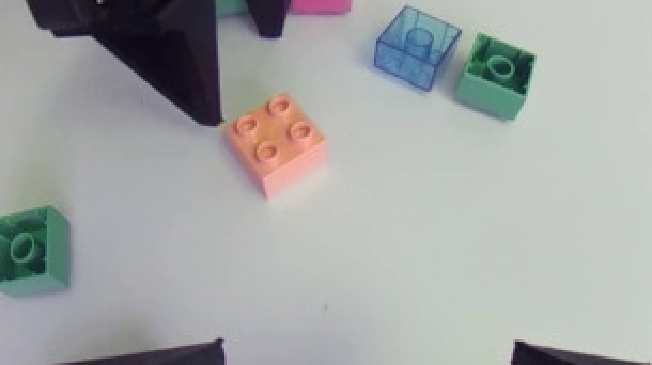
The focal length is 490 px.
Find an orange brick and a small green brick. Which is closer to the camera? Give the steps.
Orange brick: pixel (276, 139), depth ≈ 19.1 cm
Small green brick: pixel (494, 80), depth ≈ 21.5 cm
Depths: 19.1 < 21.5
Answer: orange brick
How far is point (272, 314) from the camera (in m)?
0.184
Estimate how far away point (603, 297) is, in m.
0.199
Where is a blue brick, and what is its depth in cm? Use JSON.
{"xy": [415, 48], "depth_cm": 21.6}
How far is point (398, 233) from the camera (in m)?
0.201
